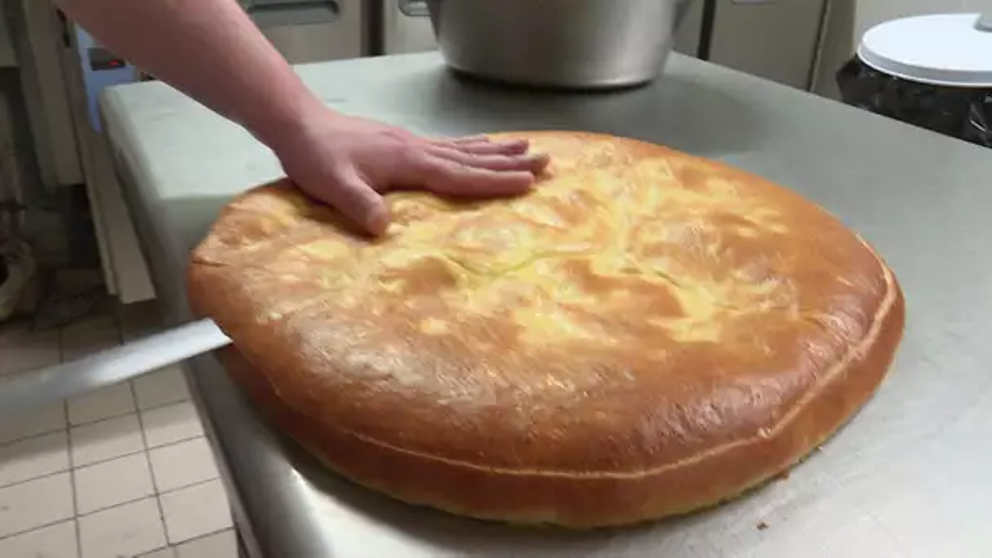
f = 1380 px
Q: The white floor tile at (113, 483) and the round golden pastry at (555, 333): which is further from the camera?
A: The white floor tile.
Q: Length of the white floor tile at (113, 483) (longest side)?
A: 0.11 metres.
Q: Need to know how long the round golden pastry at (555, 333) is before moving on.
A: 0.43 metres.
